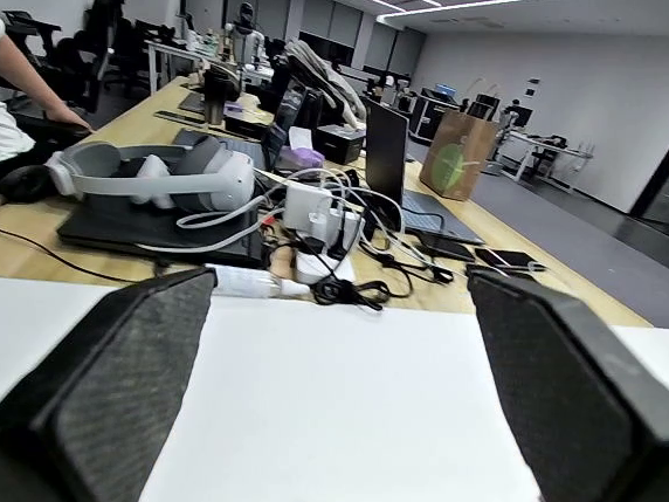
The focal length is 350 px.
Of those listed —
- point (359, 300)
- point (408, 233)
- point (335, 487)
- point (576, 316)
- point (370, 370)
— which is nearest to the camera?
point (576, 316)

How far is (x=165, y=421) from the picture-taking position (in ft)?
0.23

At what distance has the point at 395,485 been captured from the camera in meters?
0.29

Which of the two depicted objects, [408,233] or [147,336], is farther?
[408,233]

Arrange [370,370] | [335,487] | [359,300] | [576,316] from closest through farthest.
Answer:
[576,316] → [335,487] → [370,370] → [359,300]

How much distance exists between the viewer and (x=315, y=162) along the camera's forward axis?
105.6 cm

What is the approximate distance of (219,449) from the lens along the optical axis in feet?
0.94

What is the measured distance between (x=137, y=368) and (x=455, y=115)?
1.40 meters

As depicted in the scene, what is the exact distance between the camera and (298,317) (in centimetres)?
46.2

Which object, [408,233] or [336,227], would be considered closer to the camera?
[336,227]

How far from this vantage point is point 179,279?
0.264 feet

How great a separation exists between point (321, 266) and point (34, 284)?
1.144 feet

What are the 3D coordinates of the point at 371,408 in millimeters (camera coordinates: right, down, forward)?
(38, 165, 360)

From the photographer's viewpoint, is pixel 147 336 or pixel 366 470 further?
pixel 366 470

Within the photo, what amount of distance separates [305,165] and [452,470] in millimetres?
871

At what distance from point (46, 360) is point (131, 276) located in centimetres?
46.5

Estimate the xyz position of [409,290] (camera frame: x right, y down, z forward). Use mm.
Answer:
(134, 70, 621)

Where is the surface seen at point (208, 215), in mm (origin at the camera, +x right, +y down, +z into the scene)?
(-203, -56, 584)

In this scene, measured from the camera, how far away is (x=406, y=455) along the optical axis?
12.67 inches

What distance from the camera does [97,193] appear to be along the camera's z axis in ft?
1.75

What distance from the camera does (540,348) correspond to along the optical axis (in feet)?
0.21

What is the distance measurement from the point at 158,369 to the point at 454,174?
1.30 meters

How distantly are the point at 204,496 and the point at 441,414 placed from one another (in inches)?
9.58
